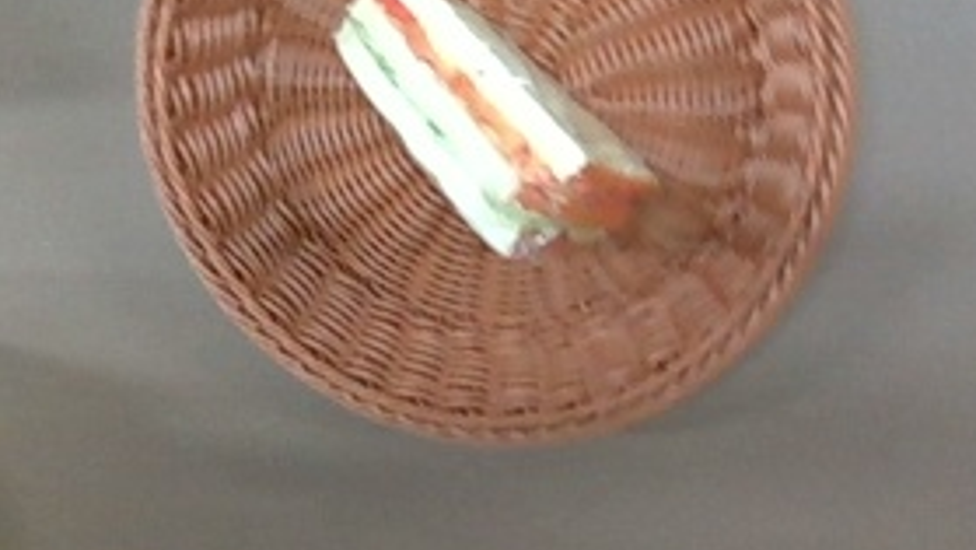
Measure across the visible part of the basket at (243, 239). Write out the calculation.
True size ≈ 29.3 cm
Edges: (138, 77), (855, 77)
Size in the image = 855 - 138 = 717 px
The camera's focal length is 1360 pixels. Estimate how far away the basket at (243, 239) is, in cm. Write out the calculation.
Distance = focal length × true size / size in the image = 1360 × 29.3 / 717 = 55.6 cm
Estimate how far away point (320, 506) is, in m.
0.67
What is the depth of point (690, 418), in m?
0.64
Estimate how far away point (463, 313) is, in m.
0.62
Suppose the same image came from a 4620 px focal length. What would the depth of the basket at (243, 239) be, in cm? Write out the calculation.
Distance = focal length × true size / size in the image = 4620 × 29.3 / 717 = 188.8 cm
